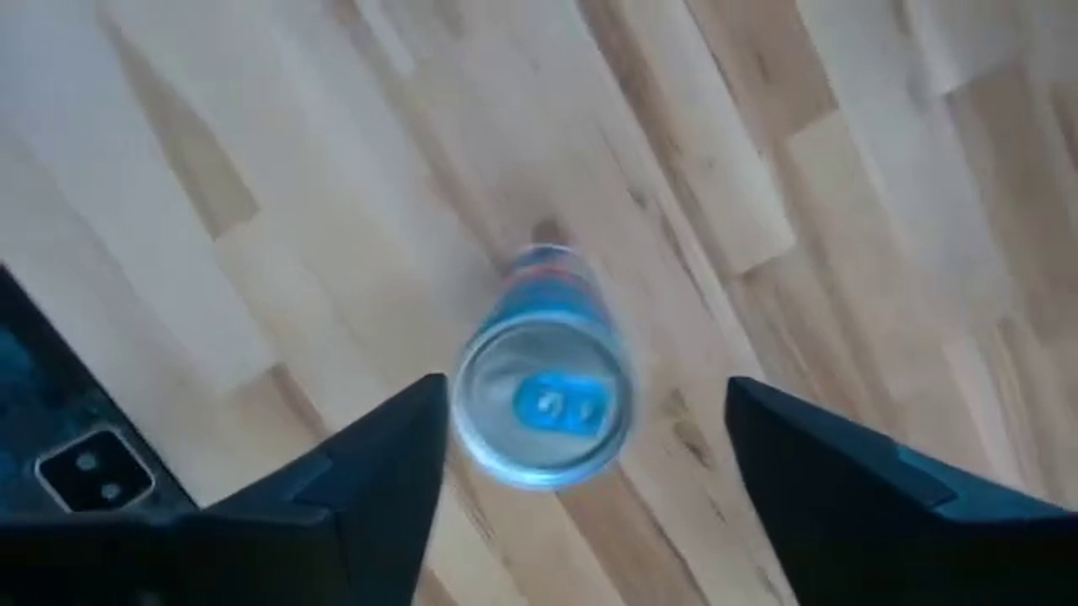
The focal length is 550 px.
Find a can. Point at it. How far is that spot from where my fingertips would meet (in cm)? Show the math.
Where the fingertips would meet: at (602, 399), depth ≈ 10.9 cm
Can: at (544, 377), depth ≈ 14.9 cm
Forward = object depth − fingertip depth = 14.9 − 10.9 = 4.0 cm
Right of the fingertips ≈ -1.2 cm
Down from the fingertips ≈ 0.1 cm
Distance = √(forward² + right² + down²) = √(4.0² + (-1.2)² + 0.1²) = 4.2 cm
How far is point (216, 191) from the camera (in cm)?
27.2
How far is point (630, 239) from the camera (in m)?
0.275
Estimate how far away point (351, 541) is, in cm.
6.2
